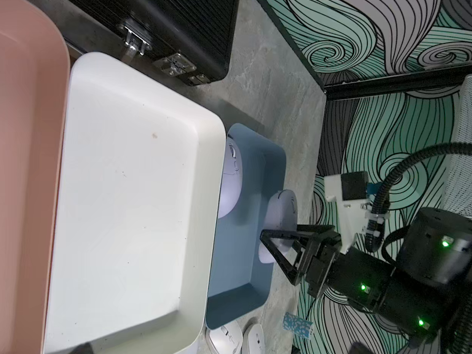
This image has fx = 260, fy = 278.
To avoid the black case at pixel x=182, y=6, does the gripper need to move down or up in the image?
Down.

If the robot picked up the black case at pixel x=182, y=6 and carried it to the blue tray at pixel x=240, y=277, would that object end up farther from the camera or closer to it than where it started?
Farther.

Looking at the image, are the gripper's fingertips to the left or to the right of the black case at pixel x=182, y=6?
Right.

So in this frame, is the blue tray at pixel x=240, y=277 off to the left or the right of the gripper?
Right.

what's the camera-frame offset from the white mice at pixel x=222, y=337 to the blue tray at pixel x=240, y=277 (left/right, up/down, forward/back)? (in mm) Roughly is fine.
Right by 33 mm, then up by 74 mm, then forward by 62 mm.

